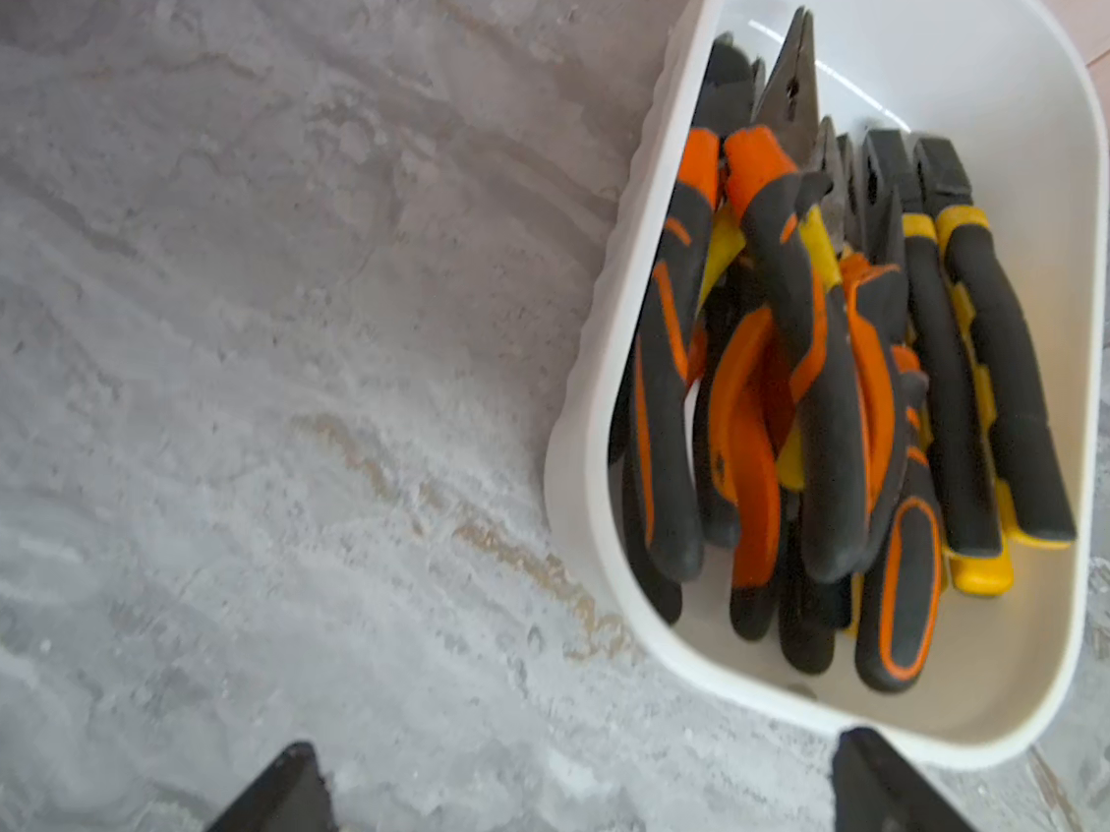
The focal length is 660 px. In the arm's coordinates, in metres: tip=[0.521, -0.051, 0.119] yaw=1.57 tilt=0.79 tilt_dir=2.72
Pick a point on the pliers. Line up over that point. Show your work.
Pliers: at (831, 355)
Where the gripper would land: (447, 660)
Gap right in the image ≈ 0.080 m
Gap up in the image ≈ 0.073 m
Image right, in the arm's axes = (cos(yaw), sin(yaw)) = (cos(1.57), sin(1.57)) = (0.001, 1.000)
Image up, in the arm's axes = (-sin(yaw), cos(yaw)) = (-1.000, 0.001)
Move = gap right × image right + gap up × image up = 0.080 × (0.001, 1.000) + 0.073 × (-1.000, 0.001) = (-0.073, 0.080) m
Target = tip + move = (0.521, -0.051) + (-0.073, 0.080) = (0.448, 0.029) m
Length of the move = √((-0.073)² + 0.080²) = 0.108 m
Lined up already (within 0.02 m)? 0.108 ≥ 0.02, so no
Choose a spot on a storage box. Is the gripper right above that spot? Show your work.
Storage box: at (589, 436)
Where the gripper would land: (447, 660)
Gap right in the image ≈ 0.016 m
Gap up in the image ≈ 0.051 m
Image right, in the arm's axes = (cos(yaw), sin(yaw)) = (cos(1.57), sin(1.57)) = (0.001, 1.000)
Image up, in the arm's axes = (-sin(yaw), cos(yaw)) = (-1.000, 0.001)
Move = gap right × image right + gap up × image up = 0.016 × (0.001, 1.000) + 0.051 × (-1.000, 0.001) = (-0.051, 0.016) m
Target = tip + move = (0.521, -0.051) + (-0.051, 0.016) = (0.470, -0.035) m
Length of the move = √((-0.051)² + 0.016²) = 0.053 m
Lined up (within 0.02 m)? 0.053 ≥ 0.02, so no
